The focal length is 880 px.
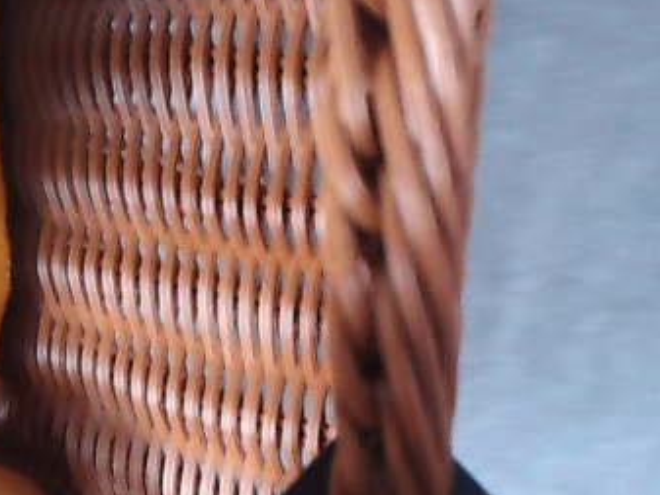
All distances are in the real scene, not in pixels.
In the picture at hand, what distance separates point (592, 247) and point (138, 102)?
6.09 inches

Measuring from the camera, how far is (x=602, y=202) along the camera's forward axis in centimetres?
27.6

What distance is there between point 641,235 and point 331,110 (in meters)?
0.206

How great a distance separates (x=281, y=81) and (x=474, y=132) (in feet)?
0.282

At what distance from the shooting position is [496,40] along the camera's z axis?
284mm

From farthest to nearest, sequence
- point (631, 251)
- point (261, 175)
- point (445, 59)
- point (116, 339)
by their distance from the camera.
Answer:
point (631, 251)
point (116, 339)
point (261, 175)
point (445, 59)

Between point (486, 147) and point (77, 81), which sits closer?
point (77, 81)

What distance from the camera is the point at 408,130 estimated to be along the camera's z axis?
3.44 inches

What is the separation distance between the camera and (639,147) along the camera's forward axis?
270mm

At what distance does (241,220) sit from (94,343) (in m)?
0.053

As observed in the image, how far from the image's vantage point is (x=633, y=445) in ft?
0.913

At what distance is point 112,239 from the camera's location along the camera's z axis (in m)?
0.199

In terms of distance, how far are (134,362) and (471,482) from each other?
0.106 m

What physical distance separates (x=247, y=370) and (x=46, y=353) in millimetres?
63

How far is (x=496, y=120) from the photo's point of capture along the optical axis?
0.940 feet

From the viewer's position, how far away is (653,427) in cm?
27.6

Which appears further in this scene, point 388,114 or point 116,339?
point 116,339

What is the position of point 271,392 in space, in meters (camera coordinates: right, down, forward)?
(-0.012, 0.029, 0.176)

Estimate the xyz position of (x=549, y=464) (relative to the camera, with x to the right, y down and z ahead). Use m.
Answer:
(0.074, 0.073, 0.289)

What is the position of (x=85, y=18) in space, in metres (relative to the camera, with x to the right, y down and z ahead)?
(-0.052, -0.049, 0.198)

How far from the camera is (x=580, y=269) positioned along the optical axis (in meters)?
0.280

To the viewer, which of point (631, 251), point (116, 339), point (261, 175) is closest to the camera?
point (261, 175)

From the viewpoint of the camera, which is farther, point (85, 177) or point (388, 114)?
point (85, 177)
